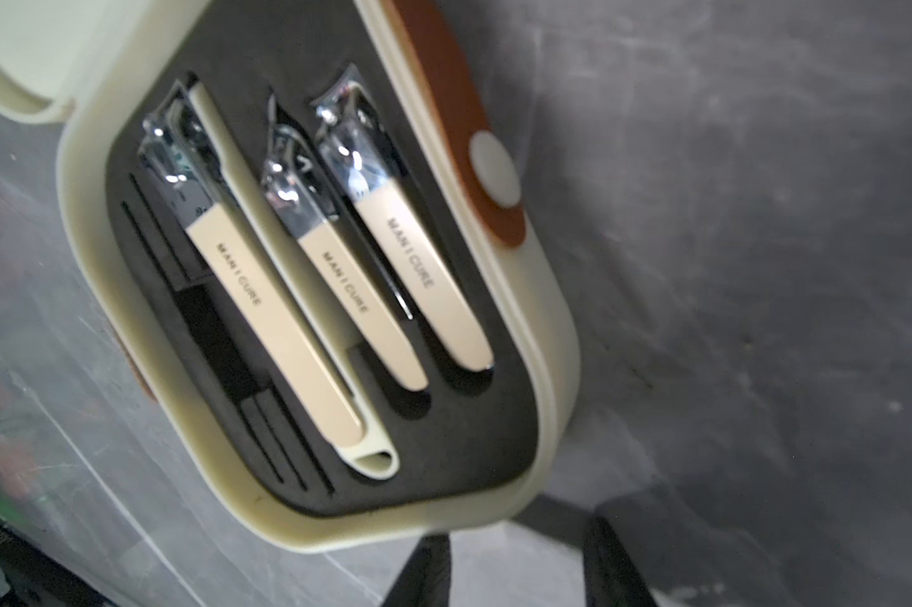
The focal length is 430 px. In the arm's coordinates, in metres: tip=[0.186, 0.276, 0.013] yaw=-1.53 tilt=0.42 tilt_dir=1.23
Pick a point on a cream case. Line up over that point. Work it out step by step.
Cream case: pixel (67, 23)
Where the gripper would land: (511, 523)
Gap right in the picture ≈ -0.092 m
Gap up in the picture ≈ 0.101 m
Picture right, in the arm's axes = (cos(yaw), sin(yaw)) = (cos(-1.53), sin(-1.53)) = (0.041, -0.999)
Picture up, in the arm's axes = (-sin(yaw), cos(yaw)) = (0.999, 0.041)
Move = gap right * picture right + gap up * picture up = -0.092 * (0.041, -0.999) + 0.101 * (0.999, 0.041) = (0.097, 0.096) m
New position = tip + move = (0.186, 0.276) + (0.097, 0.096) = (0.283, 0.372) m
Length of the move = sqrt(0.097^2 + 0.096^2) = 0.136 m
Lined up already (within 0.02 m)? 0.136 >= 0.02, so no
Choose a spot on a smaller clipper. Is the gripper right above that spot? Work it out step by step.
Smaller clipper: pixel (357, 152)
Where the gripper would land: (511, 523)
Gap right in the picture ≈ -0.021 m
Gap up in the picture ≈ 0.078 m
Picture right, in the arm's axes = (cos(yaw), sin(yaw)) = (cos(-1.53), sin(-1.53)) = (0.041, -0.999)
Picture up, in the arm's axes = (-sin(yaw), cos(yaw)) = (0.999, 0.041)
Move = gap right * picture right + gap up * picture up = -0.021 * (0.041, -0.999) + 0.078 * (0.999, 0.041) = (0.077, 0.024) m
New position = tip + move = (0.186, 0.276) + (0.077, 0.024) = (0.263, 0.300) m
Length of the move = sqrt(0.077^2 + 0.024^2) = 0.081 m
Lined up (within 0.02 m)? 0.081 >= 0.02, so no
